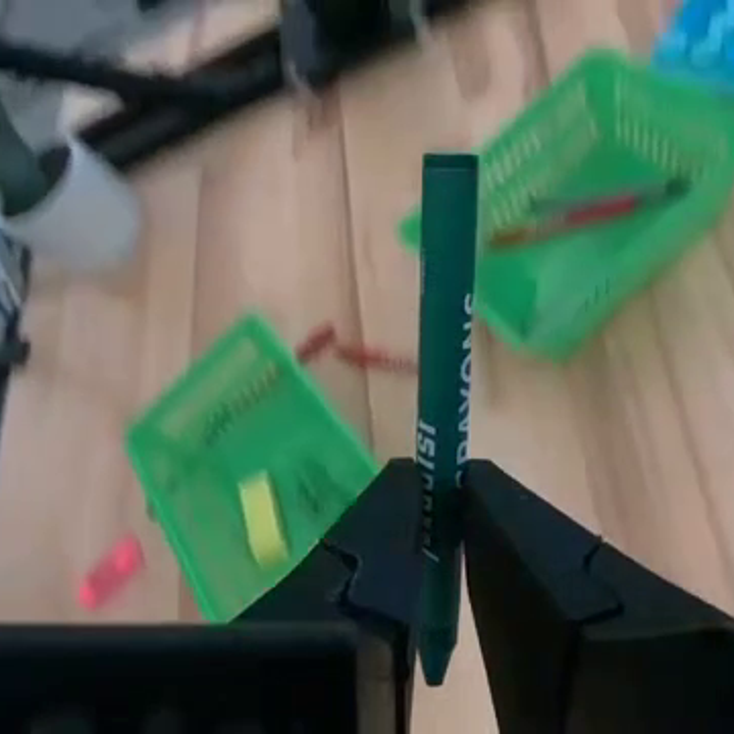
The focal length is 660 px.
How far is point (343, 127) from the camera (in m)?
0.511
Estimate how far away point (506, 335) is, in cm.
31.8
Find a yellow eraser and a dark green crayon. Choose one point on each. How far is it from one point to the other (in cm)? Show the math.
Yellow eraser: at (261, 512), depth ≈ 39.0 cm
Dark green crayon: at (445, 347), depth ≈ 9.5 cm
Gap in the image plane ≈ 11.8 cm
Depth gap = 39.0 - 9.5 = 29.5 cm
Distance = √(gap in the image plane² + depth gap²) = √(11.8² + 29.5²) = 31.8 cm
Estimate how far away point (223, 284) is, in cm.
49.8
